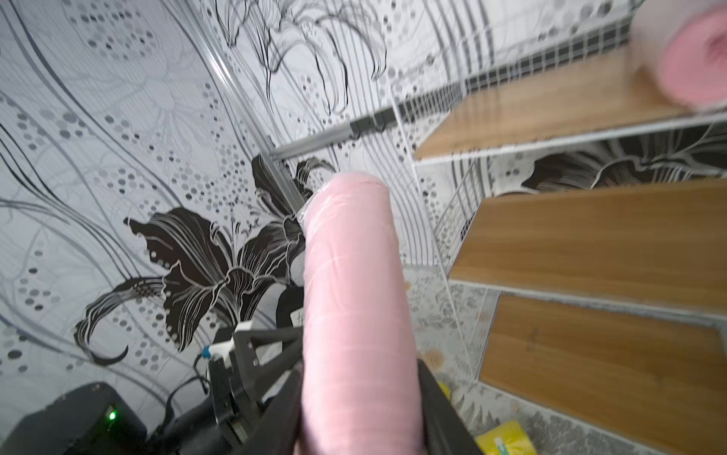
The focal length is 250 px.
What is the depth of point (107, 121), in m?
0.54
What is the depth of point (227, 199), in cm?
73.7
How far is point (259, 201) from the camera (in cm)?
81.6
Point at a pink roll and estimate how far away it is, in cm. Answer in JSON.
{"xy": [362, 397], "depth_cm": 7.2}
